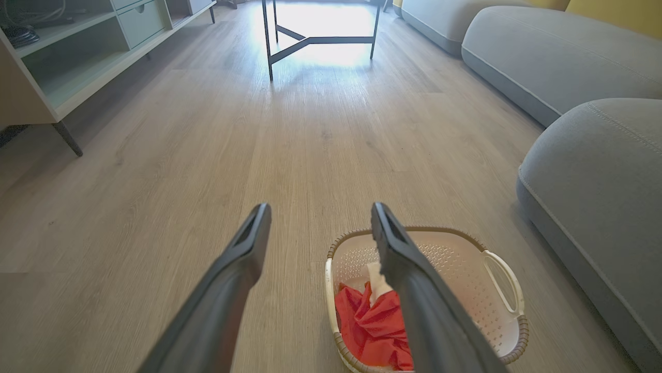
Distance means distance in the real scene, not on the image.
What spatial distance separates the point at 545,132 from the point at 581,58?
549mm

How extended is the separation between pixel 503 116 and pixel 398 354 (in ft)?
3.72

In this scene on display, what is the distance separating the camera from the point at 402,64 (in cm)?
155.4

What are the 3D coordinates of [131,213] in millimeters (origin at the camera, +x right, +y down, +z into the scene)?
(-558, 100, 705)

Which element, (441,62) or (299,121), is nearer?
(299,121)

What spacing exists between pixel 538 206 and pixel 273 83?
1.21 m

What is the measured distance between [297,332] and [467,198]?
60.6cm

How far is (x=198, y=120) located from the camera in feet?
3.44

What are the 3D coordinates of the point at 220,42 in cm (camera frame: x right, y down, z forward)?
(-75.8, -95.0, 175.9)

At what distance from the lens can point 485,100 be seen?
1.24 meters

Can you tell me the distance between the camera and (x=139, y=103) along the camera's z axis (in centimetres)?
114.8

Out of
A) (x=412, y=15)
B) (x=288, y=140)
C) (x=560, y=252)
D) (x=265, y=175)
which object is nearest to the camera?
(x=560, y=252)

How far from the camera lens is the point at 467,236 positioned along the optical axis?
1.554 feet

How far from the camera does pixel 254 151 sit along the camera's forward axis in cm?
90.9

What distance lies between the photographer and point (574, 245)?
1.680ft

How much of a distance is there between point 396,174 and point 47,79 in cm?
130.7

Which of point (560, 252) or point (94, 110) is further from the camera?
point (94, 110)

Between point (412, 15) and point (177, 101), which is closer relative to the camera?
point (177, 101)

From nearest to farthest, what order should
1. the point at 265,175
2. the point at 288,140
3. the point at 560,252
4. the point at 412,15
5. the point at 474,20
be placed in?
the point at 560,252 < the point at 265,175 < the point at 288,140 < the point at 474,20 < the point at 412,15

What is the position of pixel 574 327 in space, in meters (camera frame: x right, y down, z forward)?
(0.516, 0.314, 0.496)

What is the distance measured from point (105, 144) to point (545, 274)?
144.2 centimetres

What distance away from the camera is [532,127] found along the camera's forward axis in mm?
1063

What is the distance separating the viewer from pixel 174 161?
34.03 inches
